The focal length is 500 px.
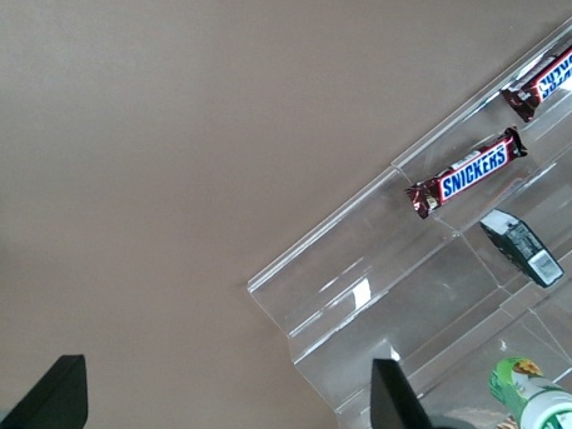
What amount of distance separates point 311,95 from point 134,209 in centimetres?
25.3

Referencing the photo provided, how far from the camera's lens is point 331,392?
24.68 inches

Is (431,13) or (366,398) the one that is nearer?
(431,13)

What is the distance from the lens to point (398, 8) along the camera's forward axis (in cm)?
56.3

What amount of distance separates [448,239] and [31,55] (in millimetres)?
532

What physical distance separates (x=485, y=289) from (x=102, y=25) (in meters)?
0.556

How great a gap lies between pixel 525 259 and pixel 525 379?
0.105 metres

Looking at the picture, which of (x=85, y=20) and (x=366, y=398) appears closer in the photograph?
(x=85, y=20)

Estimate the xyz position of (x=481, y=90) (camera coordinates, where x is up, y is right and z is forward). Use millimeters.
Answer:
(145, 228, 582)

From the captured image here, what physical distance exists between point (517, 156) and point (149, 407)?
1.754 ft

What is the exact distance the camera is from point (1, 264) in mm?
608

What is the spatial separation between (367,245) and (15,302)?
44.1cm

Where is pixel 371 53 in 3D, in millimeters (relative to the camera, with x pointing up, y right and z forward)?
(188, 99, 572)

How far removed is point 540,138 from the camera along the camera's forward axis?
575mm

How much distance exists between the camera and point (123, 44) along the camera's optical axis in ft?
1.847

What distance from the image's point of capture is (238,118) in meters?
0.582

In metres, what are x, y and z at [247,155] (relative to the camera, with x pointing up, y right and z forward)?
(0.070, -0.046, 0.591)

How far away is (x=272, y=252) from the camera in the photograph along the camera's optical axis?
0.611 m

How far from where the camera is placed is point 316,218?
0.607 m

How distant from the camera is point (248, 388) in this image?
0.642 m
